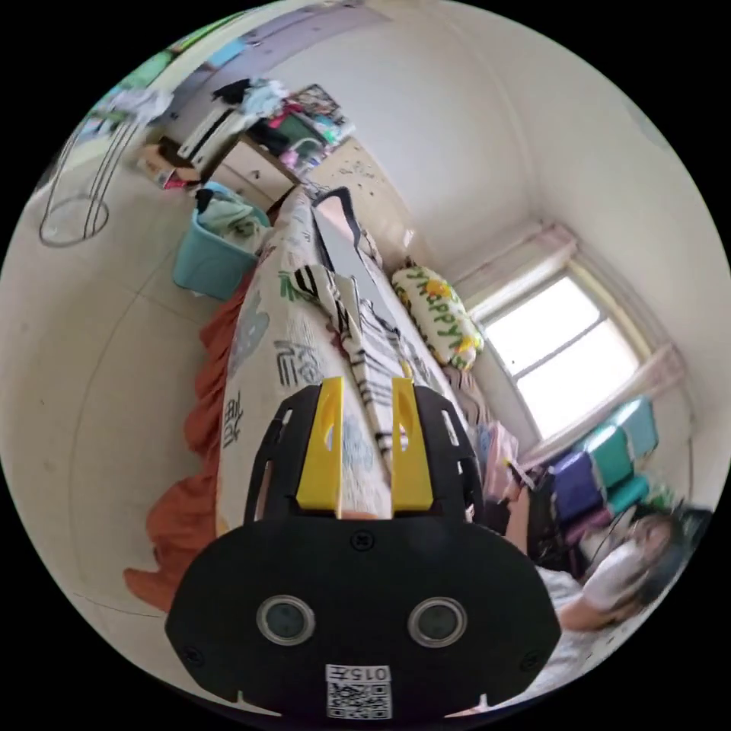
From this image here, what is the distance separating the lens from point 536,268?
178.5 cm

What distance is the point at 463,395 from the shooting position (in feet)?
5.40

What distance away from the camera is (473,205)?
1.86 metres

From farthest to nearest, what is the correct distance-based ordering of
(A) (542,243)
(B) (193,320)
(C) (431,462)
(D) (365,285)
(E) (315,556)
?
(A) (542,243) > (D) (365,285) > (B) (193,320) > (C) (431,462) > (E) (315,556)

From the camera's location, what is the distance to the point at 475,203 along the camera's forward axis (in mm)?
1837

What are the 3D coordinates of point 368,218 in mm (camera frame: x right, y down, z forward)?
(-18, -1549, 1839)

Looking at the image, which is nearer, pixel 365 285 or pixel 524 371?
pixel 365 285

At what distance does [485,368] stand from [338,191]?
195.2 centimetres

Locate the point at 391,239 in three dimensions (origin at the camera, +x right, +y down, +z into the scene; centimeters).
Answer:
(22.4, -146.3, 209.1)

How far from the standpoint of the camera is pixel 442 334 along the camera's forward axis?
166.0cm

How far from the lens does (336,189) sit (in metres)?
1.07

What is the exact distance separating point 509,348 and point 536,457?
1.19 meters

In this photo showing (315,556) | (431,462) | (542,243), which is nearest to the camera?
(315,556)

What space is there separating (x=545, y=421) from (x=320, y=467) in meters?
2.30

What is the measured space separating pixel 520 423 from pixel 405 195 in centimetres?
246.5

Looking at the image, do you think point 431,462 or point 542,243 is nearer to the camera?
point 431,462

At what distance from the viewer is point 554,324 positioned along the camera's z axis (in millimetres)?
1822

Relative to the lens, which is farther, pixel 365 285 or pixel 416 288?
pixel 416 288

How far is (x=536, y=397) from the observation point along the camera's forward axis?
5.656 ft

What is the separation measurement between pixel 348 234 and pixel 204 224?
108.0cm

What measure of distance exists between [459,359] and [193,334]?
5.782 ft

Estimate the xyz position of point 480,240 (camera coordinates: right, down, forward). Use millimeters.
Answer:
(1435, -1729, 2273)

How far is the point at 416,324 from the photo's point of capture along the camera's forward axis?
1.81m
